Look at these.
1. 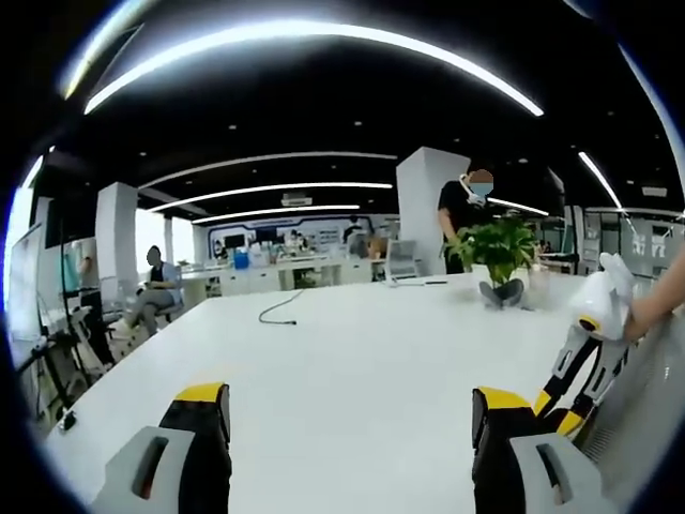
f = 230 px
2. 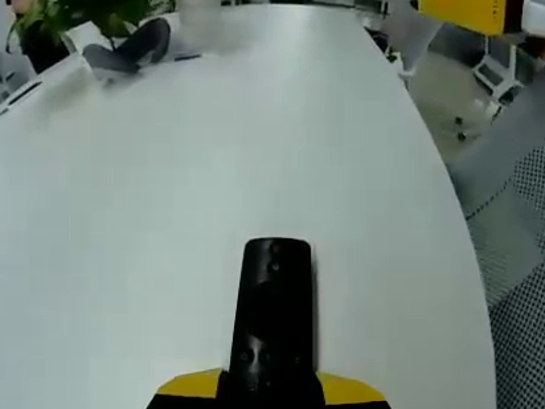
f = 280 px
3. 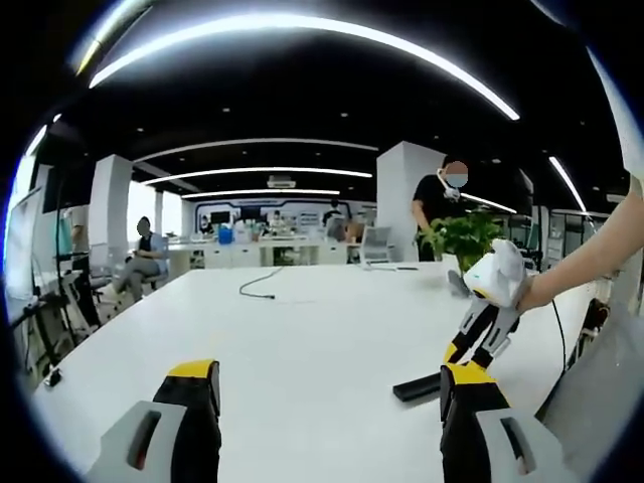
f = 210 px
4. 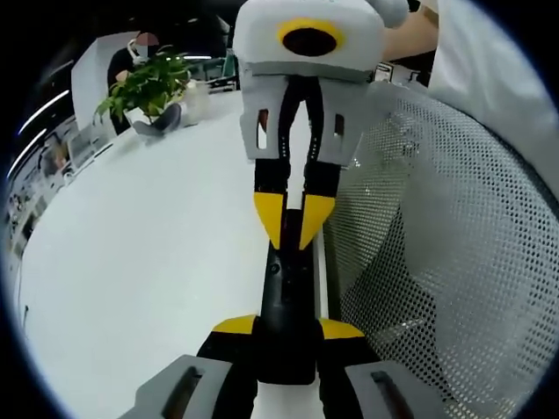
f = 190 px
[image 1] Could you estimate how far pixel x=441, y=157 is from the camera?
2.86 metres.
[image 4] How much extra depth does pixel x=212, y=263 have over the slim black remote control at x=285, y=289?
0.03 metres.
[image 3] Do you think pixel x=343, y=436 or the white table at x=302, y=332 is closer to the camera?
Pixel x=343, y=436.
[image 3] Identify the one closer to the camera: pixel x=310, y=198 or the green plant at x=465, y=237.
The green plant at x=465, y=237.
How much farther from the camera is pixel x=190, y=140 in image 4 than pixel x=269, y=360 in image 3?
0.08 metres.
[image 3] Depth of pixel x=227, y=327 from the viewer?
0.41 metres.
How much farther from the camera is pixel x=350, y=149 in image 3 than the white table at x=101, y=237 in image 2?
3.35 metres.
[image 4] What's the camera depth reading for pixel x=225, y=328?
0.08 metres.
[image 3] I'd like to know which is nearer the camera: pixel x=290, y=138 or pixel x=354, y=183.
Pixel x=290, y=138.
